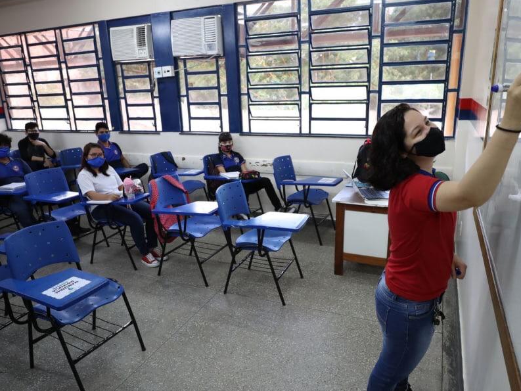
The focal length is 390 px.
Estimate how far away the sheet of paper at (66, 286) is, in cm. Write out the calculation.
Endpoints: (42, 294), (90, 280)
Real size ≈ 31.1 cm
Size in pixels = √((90 − 42)² + (294 − 280)²) = 50 px
Distance from the camera = focal length × real size ÷ size in pixels = 390 × 31.1 ÷ 50 = 242.6 cm
